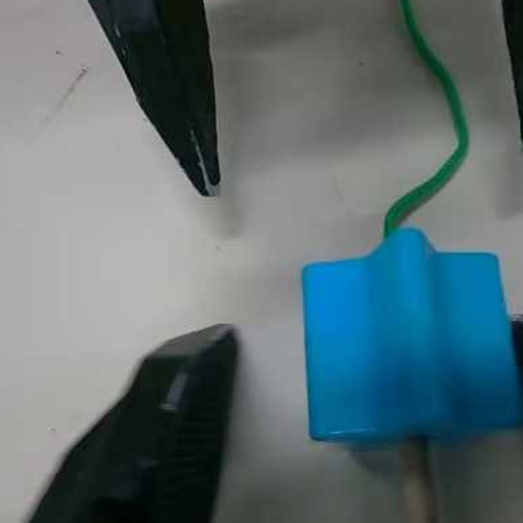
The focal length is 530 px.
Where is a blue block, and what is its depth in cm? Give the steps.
Position in the image: (411, 348)
Edges: (406, 229), (419, 436)
Apparent span = √((419 - 406)² + (436 - 229)²) = 207 px
Real span ≈ 3.3 cm
Distance = focal length × real span / apparent span = 530 × 3.3 / 207 = 8.4 cm
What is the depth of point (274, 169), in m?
0.12
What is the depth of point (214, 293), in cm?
10.4
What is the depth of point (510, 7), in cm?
10.0
